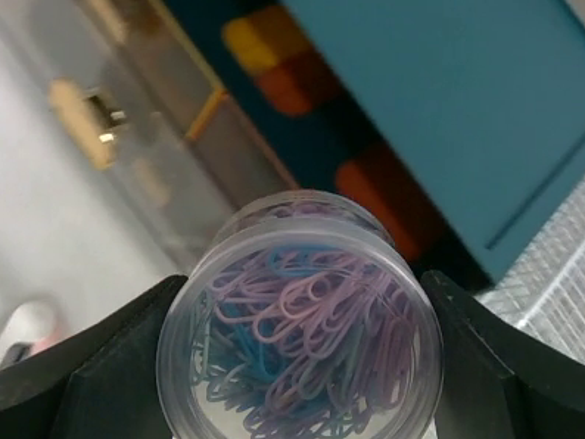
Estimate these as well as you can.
estimated depth of the surface at (515, 330)	99 millimetres.
spatial distance the surface at (230, 72) to the surface at (56, 410)	274 millimetres.
nearer the camera, the surface at (56, 410) or the surface at (553, 71)	The surface at (56, 410).
